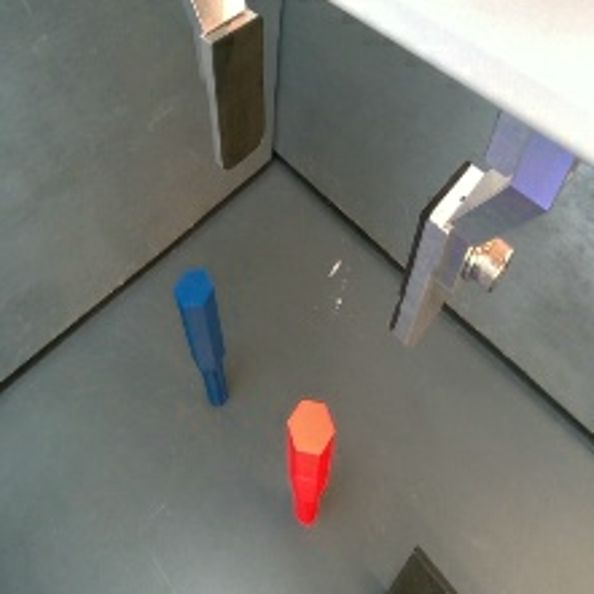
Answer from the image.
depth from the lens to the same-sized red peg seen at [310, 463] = 20.3 cm
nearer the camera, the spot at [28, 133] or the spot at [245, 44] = The spot at [245, 44]
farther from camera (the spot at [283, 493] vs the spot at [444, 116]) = The spot at [444, 116]
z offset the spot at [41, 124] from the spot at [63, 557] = 6.0 cm
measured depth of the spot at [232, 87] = 12.8 cm
